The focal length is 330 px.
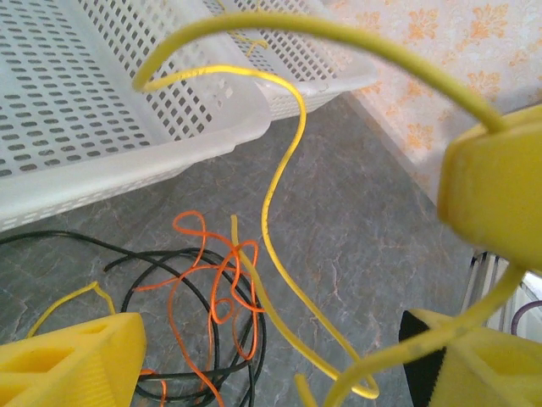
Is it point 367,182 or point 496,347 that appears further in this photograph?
point 367,182

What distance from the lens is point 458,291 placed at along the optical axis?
0.477 meters

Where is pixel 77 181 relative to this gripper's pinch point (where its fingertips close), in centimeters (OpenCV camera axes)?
(-8.6, -4.5, 5.5)

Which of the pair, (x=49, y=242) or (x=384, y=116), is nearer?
(x=49, y=242)

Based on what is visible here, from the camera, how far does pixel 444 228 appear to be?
555 mm

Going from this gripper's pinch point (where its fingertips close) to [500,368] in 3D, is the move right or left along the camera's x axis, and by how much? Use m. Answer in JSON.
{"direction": "right", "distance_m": 0.049}

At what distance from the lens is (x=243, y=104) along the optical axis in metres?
0.264

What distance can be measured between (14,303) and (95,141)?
0.454 feet

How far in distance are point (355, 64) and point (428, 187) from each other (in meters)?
0.306

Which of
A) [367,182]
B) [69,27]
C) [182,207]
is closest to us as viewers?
[182,207]

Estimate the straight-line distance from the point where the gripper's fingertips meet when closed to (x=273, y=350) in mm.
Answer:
200

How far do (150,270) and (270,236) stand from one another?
12.7 centimetres

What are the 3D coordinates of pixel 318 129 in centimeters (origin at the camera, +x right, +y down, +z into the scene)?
(7.8, -11.3, 50.3)

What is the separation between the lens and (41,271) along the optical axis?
0.216 metres

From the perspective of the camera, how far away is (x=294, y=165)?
1.384 feet

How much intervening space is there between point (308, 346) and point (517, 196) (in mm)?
274

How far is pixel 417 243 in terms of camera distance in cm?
48.5

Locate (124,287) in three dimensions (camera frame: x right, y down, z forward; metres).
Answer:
(-0.103, 0.060, 0.238)

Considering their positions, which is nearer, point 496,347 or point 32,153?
point 496,347

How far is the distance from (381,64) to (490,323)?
1.526 feet

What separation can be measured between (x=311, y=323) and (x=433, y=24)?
523 mm

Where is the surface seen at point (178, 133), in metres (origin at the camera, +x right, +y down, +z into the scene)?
(-0.082, -0.065, 0.307)

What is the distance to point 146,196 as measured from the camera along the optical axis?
28.7cm

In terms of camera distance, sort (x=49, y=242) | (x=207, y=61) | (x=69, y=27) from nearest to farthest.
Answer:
(x=49, y=242)
(x=207, y=61)
(x=69, y=27)

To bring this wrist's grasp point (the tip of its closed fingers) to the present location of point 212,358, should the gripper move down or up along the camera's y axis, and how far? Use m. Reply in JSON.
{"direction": "down", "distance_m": 0.079}

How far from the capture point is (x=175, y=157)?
7.30 inches

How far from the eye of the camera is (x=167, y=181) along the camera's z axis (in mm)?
306
